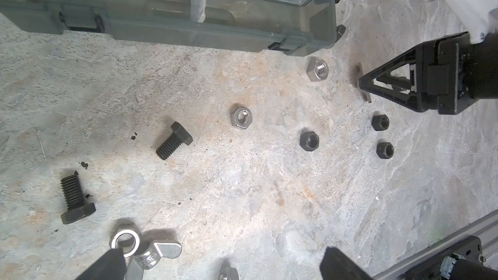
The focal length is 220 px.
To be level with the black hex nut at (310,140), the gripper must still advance 18.7 centimeters.
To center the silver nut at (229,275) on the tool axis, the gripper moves 0.7 centimeters to the right and 13.6 centimeters down.
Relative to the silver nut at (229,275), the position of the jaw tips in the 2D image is higher.
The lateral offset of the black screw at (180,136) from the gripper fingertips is 3.9 centimeters to the left.
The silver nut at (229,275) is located 15.8 centimeters from the end effector's fingertips.
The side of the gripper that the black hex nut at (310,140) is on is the right.
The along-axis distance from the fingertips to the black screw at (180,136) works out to 12.2 centimeters.
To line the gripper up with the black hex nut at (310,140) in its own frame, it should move 11.4 centimeters to the right and 5.0 centimeters down.
